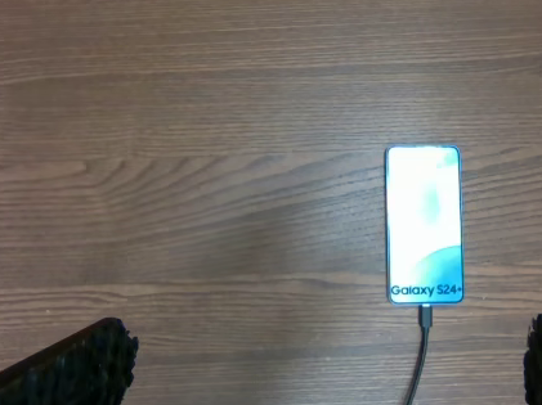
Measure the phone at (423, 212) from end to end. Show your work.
Physical span ≈ 15.5 cm
Edge pixels: (423, 145), (425, 302)
Span in the image = √((425 − 423)² + (302 − 145)²) = 157 px
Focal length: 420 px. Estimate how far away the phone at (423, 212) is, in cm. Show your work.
Distance from the camera = focal length × physical span ÷ span in the image = 420 × 15.5 ÷ 157 = 41.5 cm
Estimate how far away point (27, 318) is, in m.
0.40
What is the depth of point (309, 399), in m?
0.40
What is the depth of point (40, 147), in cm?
41.5
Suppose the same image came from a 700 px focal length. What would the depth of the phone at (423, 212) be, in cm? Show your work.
Distance from the camera = focal length × physical span ÷ span in the image = 700 × 15.5 ÷ 157 = 69.1 cm
